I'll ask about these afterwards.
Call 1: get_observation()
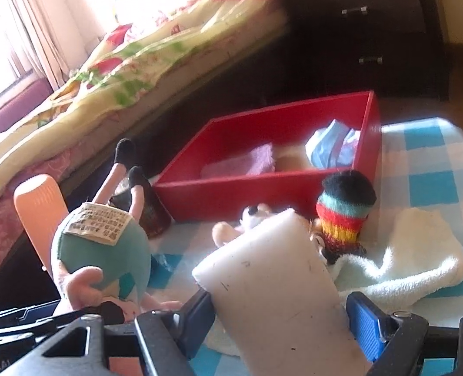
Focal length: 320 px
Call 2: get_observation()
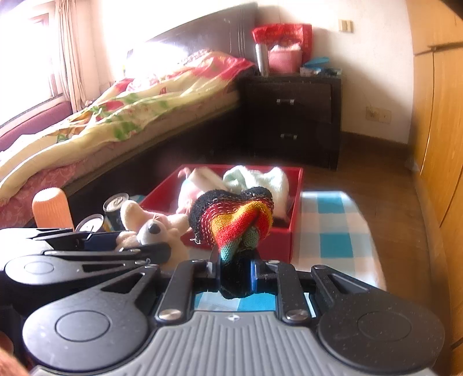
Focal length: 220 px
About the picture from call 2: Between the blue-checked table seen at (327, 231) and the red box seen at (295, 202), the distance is 8.6 centimeters.
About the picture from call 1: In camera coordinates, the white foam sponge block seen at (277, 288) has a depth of 12.5 centimeters.
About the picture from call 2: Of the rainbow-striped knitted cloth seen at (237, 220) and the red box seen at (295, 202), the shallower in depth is the rainbow-striped knitted cloth.
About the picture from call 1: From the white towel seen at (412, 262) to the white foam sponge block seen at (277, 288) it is 15.8 centimeters.
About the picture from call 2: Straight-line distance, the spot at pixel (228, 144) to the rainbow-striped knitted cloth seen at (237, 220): 99.5 centimeters.
